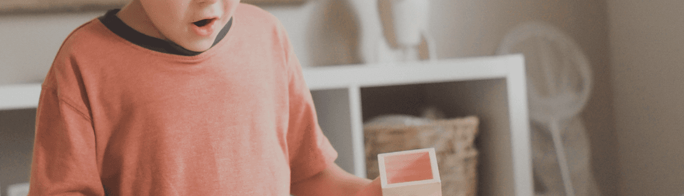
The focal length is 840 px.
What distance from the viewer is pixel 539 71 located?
7.50 ft

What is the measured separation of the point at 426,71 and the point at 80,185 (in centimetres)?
122

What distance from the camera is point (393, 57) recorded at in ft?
7.07

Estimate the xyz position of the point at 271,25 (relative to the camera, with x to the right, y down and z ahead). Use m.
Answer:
(-0.07, -0.07, 0.84)

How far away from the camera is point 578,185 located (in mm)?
2284

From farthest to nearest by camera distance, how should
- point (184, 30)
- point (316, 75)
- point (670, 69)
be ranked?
point (670, 69) > point (316, 75) > point (184, 30)

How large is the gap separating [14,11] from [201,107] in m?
1.36

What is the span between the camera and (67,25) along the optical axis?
196 cm

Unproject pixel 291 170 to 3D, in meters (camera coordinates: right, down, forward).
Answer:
(-0.05, 0.08, 0.87)

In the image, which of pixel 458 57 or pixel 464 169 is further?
pixel 458 57

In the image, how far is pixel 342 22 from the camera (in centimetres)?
219

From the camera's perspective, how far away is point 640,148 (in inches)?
91.5

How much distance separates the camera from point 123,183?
0.72 metres

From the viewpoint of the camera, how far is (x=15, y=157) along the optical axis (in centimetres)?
192

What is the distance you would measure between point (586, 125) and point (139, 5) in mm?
1837

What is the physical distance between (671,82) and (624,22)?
25cm

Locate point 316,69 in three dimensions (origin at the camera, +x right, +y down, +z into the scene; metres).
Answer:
(-0.05, -0.06, 1.75)

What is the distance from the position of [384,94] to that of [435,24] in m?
0.24

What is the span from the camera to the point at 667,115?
7.20 ft

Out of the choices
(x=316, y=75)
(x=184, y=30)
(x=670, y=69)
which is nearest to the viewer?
(x=184, y=30)

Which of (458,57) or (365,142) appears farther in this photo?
(458,57)

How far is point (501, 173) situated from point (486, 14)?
0.54 m

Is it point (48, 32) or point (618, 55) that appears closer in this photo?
point (48, 32)
